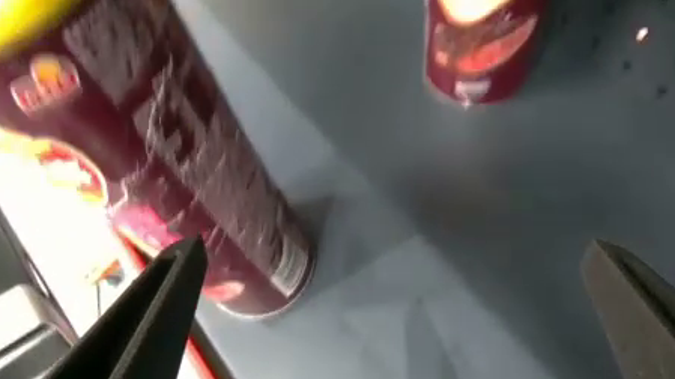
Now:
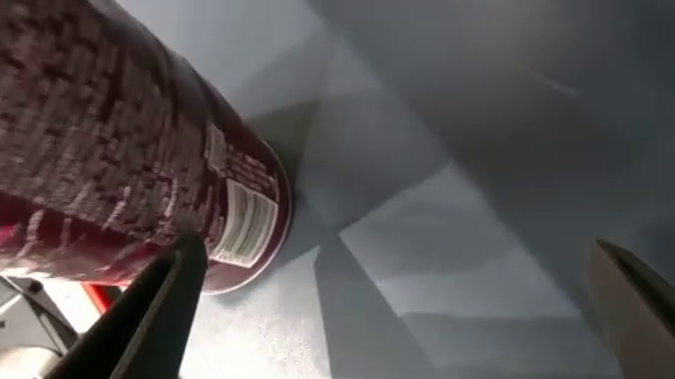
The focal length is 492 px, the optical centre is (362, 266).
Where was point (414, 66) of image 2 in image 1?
[396, 174]
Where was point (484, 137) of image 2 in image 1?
[441, 217]
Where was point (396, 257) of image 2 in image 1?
[383, 294]
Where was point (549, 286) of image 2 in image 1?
[485, 311]
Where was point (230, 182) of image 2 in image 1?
[285, 236]
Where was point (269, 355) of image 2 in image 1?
[295, 362]
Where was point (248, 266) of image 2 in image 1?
[287, 294]
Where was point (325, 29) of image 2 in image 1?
[339, 151]
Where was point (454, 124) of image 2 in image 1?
[422, 209]
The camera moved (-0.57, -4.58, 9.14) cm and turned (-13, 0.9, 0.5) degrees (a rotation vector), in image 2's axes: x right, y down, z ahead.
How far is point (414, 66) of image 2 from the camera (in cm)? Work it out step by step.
In image 1: (396, 174)
Lens distortion: small
Without the rotation = (396, 174) rotated by (13, -0.9, -0.5) degrees = (389, 51)
Shift in x = 389 - 414 = -25 px
Pixels from centre = 389 - 362 = 27 px
Depth = (focal length · move right - pixels from centre · move ahead) / shift = (492 · (-0.57) - 27 · 9.14) / (-25) = (-280.44 - 246.78) / (-25) = -527.22 / (-25) = 21.1 cm
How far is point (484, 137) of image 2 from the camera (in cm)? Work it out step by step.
In image 1: (441, 217)
Lens distortion: small
Without the rotation = (441, 217) rotated by (13, -0.9, -0.5) degrees = (436, 99)
Shift in x = 436 - 484 = -48 px
Pixels from centre = 436 - 362 = 74 px
Depth = (focal length · move right - pixels from centre · move ahead) / shift = (492 · (-0.57) - 74 · 9.14) / (-48) = (-280.44 - 676.36) / (-48) = -956.8 / (-48) = 19.9 cm
